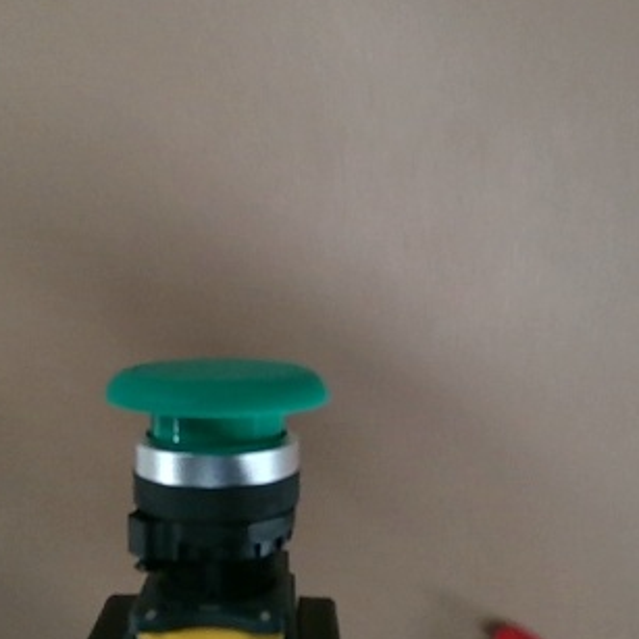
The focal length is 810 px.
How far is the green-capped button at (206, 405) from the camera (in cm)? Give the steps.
Actual size ~ 3.4 cm
Opposite edges: (117, 405), (317, 405)
Size in the image = 317 - 117 = 200 px
Distance = focal length * actual size / size in the image = 810 * 3.4 / 200 = 13.8 cm
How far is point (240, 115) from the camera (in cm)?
35.0
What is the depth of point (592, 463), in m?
0.358
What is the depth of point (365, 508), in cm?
37.0
